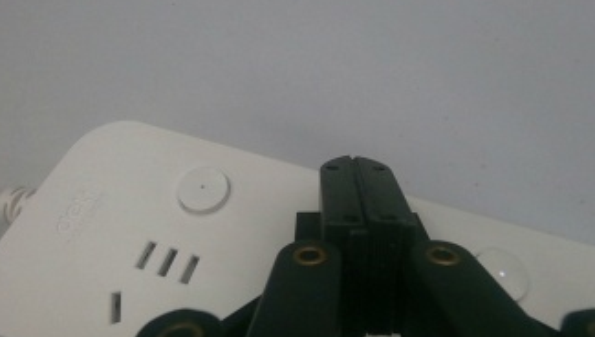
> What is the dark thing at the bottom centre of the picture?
It is a black gripper with its two jaws closed together.
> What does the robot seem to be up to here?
Possibly pressing a button
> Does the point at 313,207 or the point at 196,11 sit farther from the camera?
The point at 196,11.
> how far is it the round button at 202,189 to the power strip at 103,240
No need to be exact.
3 cm.
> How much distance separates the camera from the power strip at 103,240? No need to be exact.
11 cm.
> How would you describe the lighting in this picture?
Dim and a bit grey
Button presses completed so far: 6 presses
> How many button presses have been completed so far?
So far, 6 presses have been completed.
